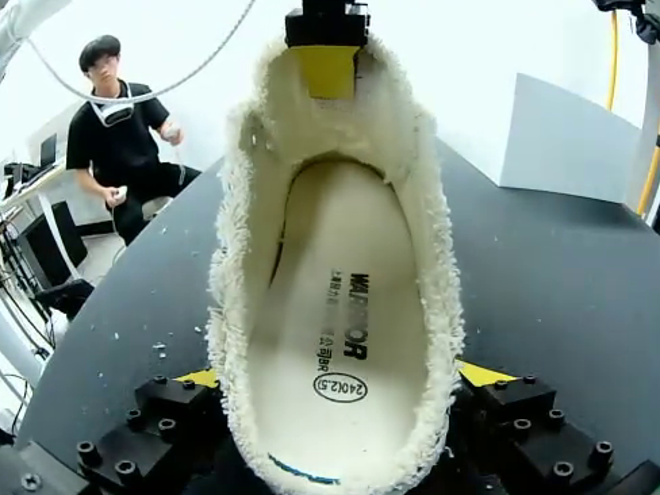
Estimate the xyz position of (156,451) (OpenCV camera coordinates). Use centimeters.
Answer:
(-4.2, 4.6, 4.4)

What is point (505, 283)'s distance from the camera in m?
0.158

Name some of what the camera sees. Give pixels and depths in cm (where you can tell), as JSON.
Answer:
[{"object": "tongue", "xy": [319, 126]}, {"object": "insole", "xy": [340, 336], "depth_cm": 10.5}]

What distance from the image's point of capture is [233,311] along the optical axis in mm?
80

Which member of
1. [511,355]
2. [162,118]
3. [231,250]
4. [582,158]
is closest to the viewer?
[231,250]

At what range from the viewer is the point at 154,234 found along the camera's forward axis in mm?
228

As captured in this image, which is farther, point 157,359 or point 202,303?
point 202,303

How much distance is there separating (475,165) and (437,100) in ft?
0.630

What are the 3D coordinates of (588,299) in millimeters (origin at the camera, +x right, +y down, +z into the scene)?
(181, 34, 136)

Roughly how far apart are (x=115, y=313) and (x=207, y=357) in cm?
8.8

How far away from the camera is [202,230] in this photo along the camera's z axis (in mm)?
225

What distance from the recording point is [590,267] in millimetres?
163

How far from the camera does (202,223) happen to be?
0.771 ft

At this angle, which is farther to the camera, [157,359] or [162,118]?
[162,118]

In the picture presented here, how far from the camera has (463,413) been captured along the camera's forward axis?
7.7 centimetres

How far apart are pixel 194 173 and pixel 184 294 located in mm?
1235

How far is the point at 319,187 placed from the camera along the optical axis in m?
0.149

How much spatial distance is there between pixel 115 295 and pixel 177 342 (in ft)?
0.270
